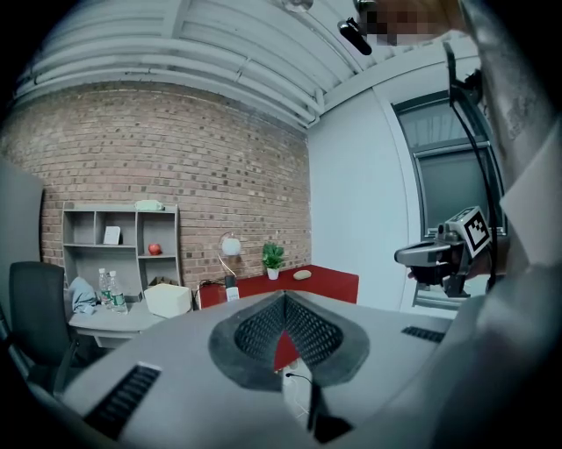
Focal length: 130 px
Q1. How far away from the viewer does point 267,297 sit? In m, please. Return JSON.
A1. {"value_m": 0.099}

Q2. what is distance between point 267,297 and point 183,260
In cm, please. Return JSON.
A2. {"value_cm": 103.9}

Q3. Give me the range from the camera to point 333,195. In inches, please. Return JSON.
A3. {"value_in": 56.5}

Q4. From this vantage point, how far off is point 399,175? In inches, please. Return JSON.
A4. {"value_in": 34.8}

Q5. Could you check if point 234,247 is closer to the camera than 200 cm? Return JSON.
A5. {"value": true}

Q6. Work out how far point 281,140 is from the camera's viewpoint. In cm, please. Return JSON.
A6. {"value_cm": 143.0}

